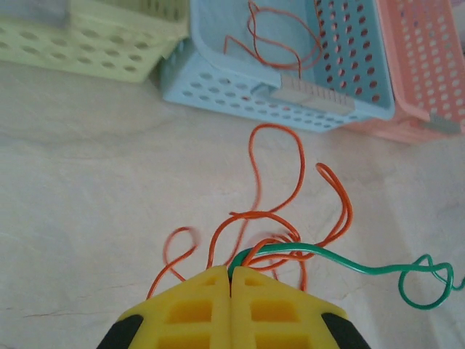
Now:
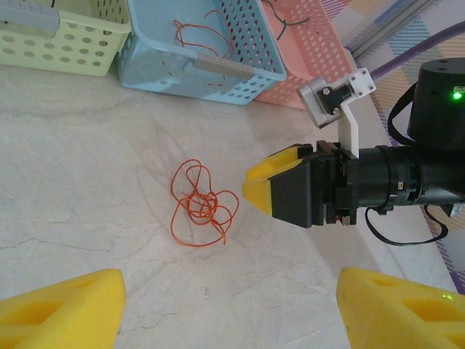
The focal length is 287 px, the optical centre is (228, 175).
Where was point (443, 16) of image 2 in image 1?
out of view
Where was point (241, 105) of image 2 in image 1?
[316, 132]
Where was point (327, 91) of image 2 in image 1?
out of view
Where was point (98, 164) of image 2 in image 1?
[111, 221]
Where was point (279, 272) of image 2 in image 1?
out of view
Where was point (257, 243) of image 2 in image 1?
hidden
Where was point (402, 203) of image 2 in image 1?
out of view
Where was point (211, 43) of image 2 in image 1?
[290, 39]
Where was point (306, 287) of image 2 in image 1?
out of view
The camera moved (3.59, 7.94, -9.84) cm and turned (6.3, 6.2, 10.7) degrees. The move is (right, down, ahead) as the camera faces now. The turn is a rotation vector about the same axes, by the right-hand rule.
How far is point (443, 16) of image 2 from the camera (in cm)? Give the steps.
Same point in image 1: out of view, so can't triangulate
Estimated depth: about 69.3 cm
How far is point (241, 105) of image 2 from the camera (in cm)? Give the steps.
Same point in image 1: (316, 132)
Lens distortion: small
Corrected for the turn = (316, 132) rotated by (-6.3, -6.2, -10.7) degrees = (276, 152)
Shift in y = 152 - 105 = 47 px
Pixels from centre = 152 - 175 = -23 px
Depth = (focal length * move down - pixels from centre * move ahead) / shift = (287 * 7.94 - (-23) * (-9.84)) / 47 = (2278.78 - 226.32) / 47 = 2052.46 / 47 = 43.7 cm
